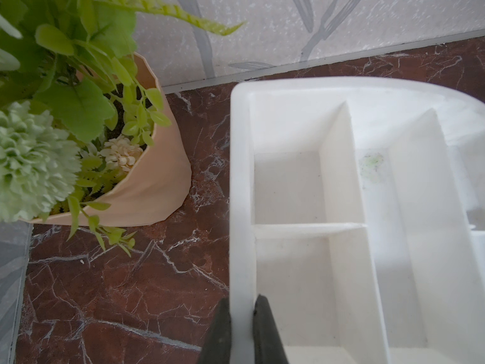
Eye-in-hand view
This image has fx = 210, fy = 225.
the plant pot near (152, 184) left-right relation to gripper:
left
gripper advance to level with the plant pot near (152, 184):
0.147 meters
